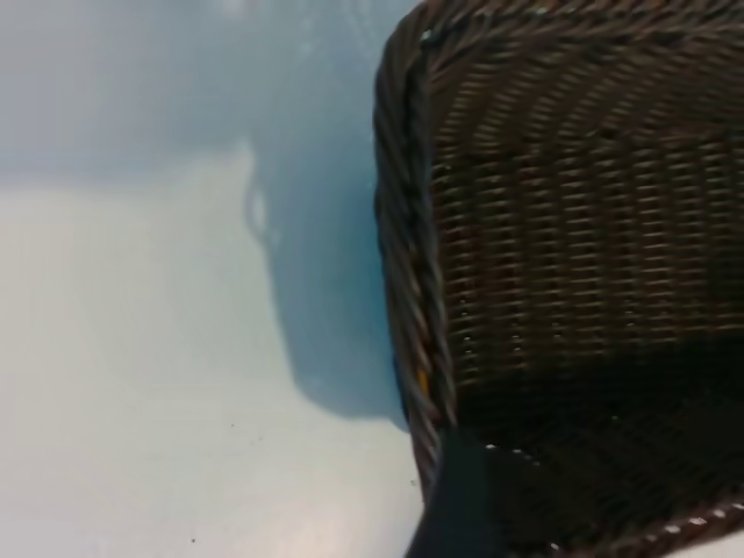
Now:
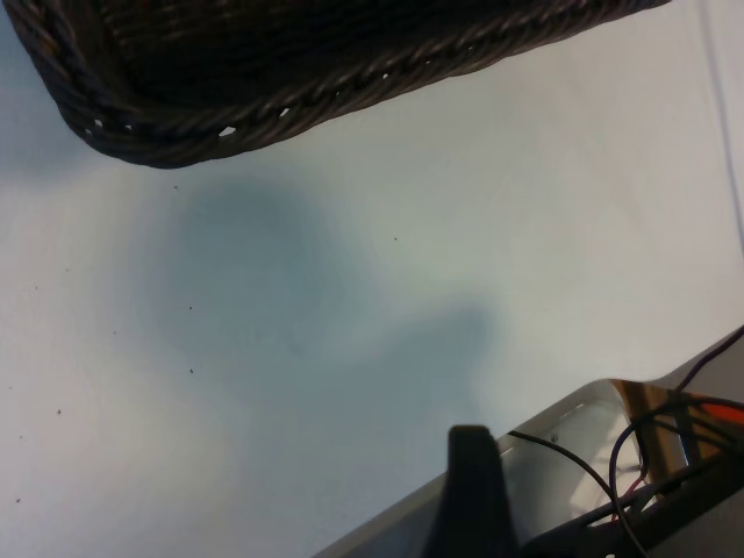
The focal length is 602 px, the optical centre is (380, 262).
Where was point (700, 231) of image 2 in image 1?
out of view
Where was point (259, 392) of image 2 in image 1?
out of view
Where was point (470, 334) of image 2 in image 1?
out of view
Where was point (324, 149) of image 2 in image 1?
hidden
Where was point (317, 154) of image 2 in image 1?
hidden
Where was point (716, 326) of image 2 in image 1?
out of view
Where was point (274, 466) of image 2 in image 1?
out of view
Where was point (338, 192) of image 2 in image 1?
hidden
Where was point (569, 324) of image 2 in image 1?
out of view
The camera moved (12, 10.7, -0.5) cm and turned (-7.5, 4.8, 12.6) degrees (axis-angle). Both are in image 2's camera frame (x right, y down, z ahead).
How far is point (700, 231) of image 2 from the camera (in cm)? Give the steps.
Same point in image 1: out of view, so can't triangulate
Depth by eye: about 42.2 cm
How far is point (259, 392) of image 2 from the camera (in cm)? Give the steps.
Same point in image 1: out of view, so can't triangulate
Depth by eye: about 30.6 cm
